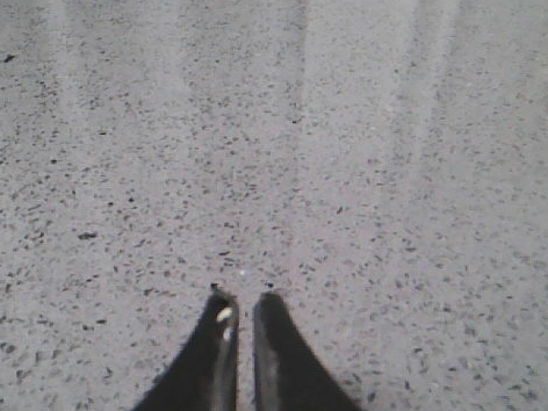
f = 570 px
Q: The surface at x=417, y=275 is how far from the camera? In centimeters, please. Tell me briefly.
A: Measured from the camera, the surface at x=417, y=275 is 18.2 centimeters away.
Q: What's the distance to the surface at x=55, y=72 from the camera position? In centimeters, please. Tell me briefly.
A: The range from the camera to the surface at x=55, y=72 is 28.2 centimeters.
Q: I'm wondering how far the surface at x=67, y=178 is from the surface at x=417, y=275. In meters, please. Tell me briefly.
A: The distance from the surface at x=417, y=275 to the surface at x=67, y=178 is 0.132 meters.
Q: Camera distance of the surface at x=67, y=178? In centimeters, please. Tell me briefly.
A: Relative to the camera, the surface at x=67, y=178 sits at a depth of 21.5 centimeters.
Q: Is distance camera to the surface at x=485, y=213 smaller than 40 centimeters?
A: Yes
